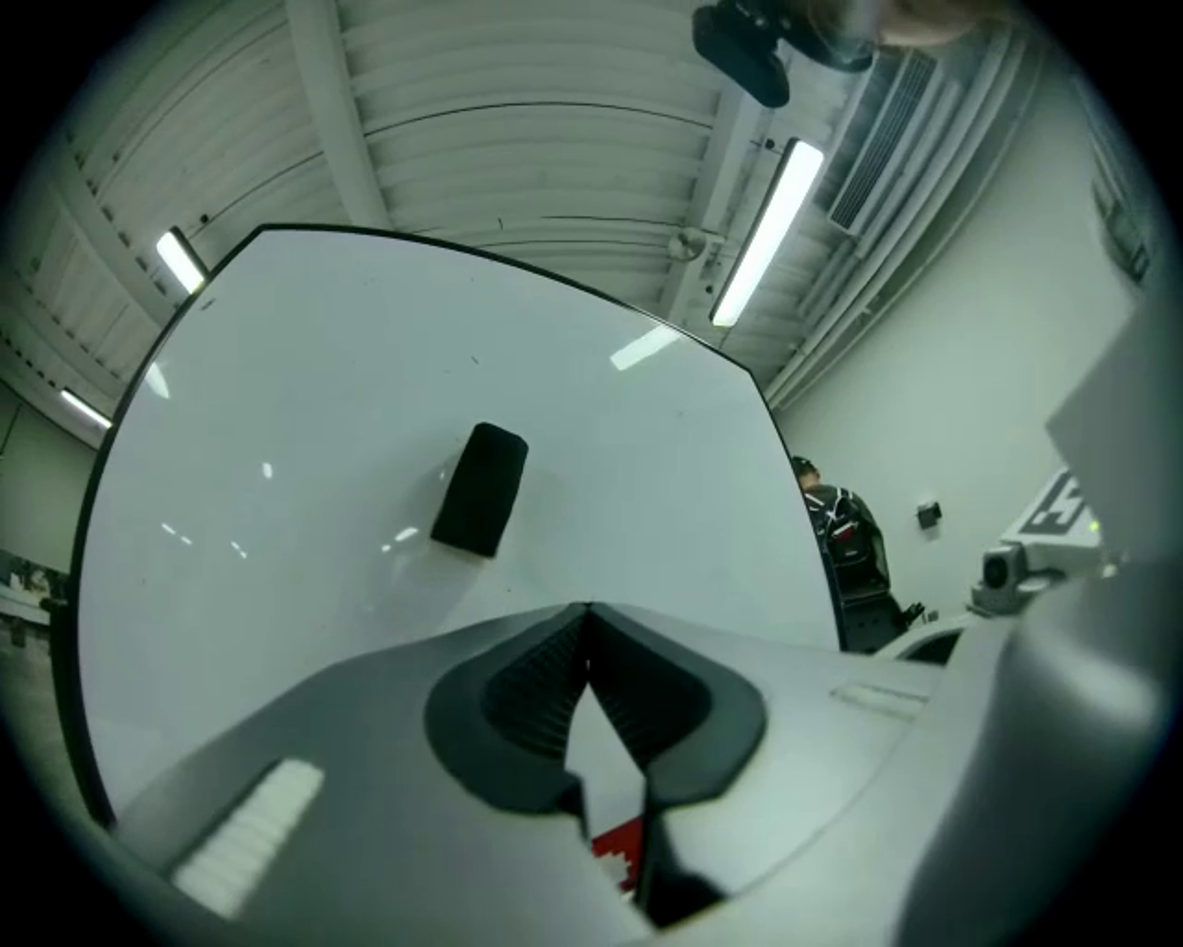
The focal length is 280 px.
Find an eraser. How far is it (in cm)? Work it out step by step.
Position in the image: (481, 489)
Endpoints: (452, 478), (513, 500)
Span in pixels = √((513 − 452)² + (500 − 478)²) = 65 px
Real span ≈ 5.1 cm
Depth = focal length × real span ÷ span in pixels = 280 × 5.1 ÷ 65 = 22.0 cm
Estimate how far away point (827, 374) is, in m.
2.06
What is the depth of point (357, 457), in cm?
18.9
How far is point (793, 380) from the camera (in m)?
2.09
